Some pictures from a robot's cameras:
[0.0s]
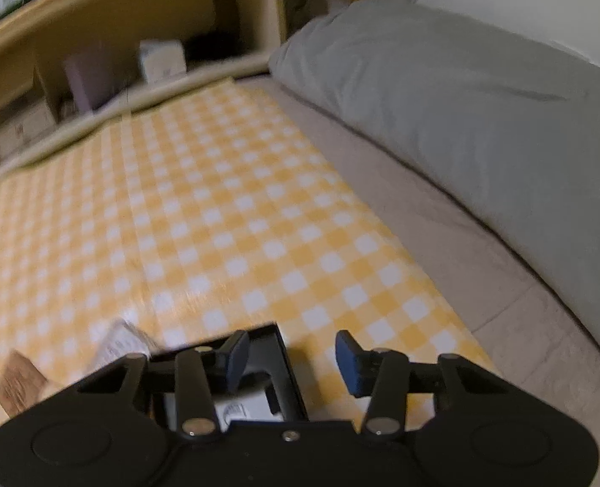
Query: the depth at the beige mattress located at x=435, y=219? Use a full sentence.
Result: From where the picture was taken, the beige mattress located at x=435, y=219 is about 33.0 cm away.
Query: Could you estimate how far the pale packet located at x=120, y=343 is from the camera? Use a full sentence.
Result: From the viewpoint of this photo, the pale packet located at x=120, y=343 is 23.4 cm away.
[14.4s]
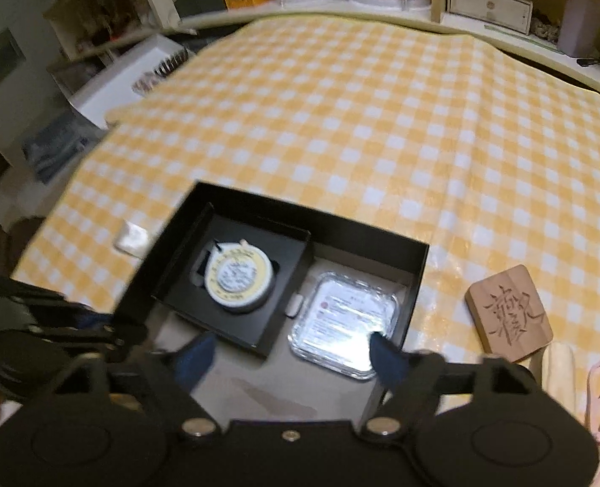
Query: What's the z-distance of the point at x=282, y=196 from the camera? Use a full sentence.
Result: Relative to the camera, the point at x=282, y=196 sits at a depth of 31.9 cm.
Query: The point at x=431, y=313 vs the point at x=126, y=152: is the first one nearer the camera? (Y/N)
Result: Y.
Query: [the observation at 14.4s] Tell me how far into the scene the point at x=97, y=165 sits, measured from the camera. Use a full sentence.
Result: The distance from the camera to the point at x=97, y=165 is 39.0 cm.
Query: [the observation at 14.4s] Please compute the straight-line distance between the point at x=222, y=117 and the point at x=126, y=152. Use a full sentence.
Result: The point at x=222, y=117 and the point at x=126, y=152 sit about 14.9 cm from each other.
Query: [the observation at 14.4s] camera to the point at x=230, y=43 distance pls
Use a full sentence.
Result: The point at x=230, y=43 has a depth from the camera of 50.9 cm.
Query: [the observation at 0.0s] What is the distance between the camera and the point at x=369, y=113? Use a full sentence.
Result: The point at x=369, y=113 sits 38.8 cm from the camera.
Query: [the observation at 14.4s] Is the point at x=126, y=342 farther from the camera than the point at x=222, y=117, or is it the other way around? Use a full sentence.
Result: Measured from the camera, the farther of the point at x=126, y=342 and the point at x=222, y=117 is the point at x=222, y=117.
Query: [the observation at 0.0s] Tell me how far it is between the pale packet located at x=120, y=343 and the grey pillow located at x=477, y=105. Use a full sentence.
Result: The grey pillow located at x=477, y=105 lies at a distance from the pale packet located at x=120, y=343 of about 44.4 cm.
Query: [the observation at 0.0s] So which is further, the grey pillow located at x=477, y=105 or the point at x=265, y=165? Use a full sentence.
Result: Seen from the camera, of the grey pillow located at x=477, y=105 and the point at x=265, y=165 the further one is the point at x=265, y=165.
